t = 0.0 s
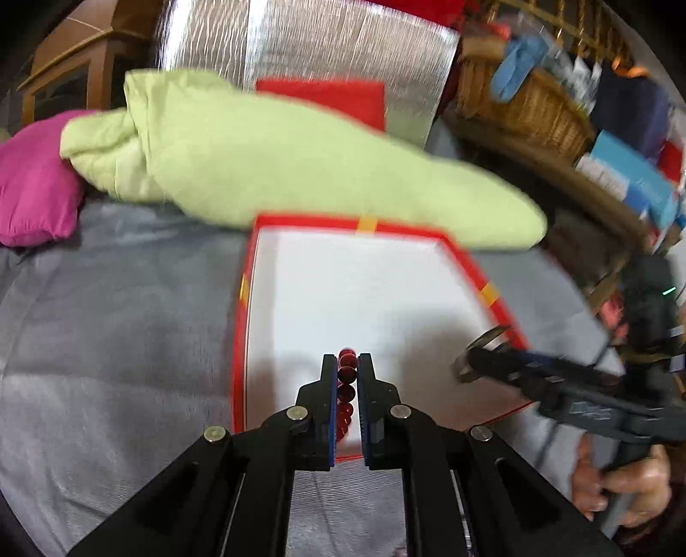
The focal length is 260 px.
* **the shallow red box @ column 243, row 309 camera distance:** 202 mm.
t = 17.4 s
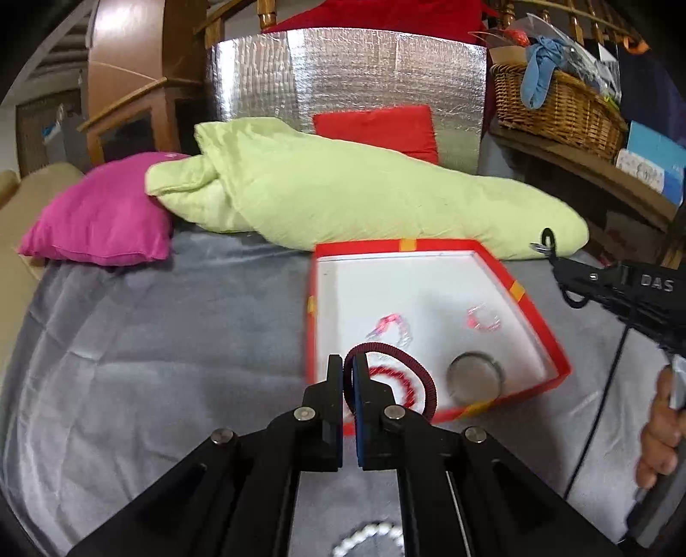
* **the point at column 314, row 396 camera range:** 90 mm.
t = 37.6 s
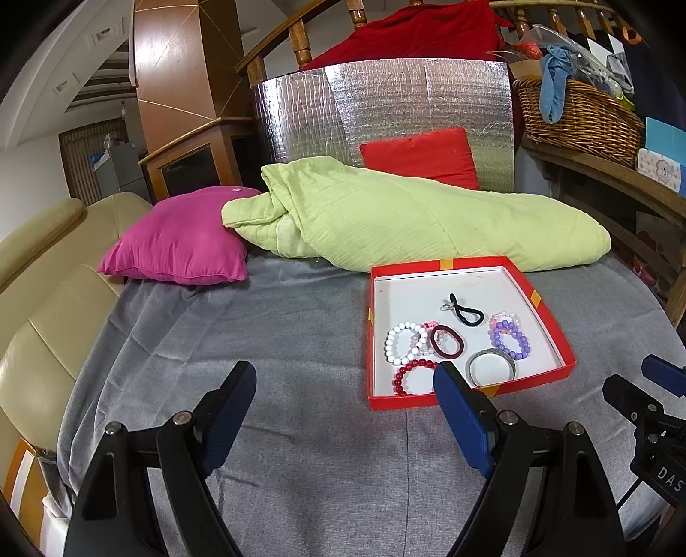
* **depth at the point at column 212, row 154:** 753 mm.
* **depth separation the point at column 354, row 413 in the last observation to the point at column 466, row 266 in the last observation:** 165 mm.
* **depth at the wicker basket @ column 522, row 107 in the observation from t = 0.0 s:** 429 mm.
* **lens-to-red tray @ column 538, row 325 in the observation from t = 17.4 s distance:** 250 mm.
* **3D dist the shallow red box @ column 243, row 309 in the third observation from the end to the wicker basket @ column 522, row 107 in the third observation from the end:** 775 mm.
